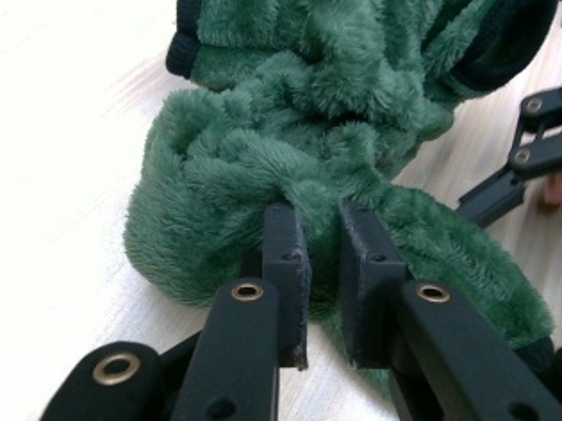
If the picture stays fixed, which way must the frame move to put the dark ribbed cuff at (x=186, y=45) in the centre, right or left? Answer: Left
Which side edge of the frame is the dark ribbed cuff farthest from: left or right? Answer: Right
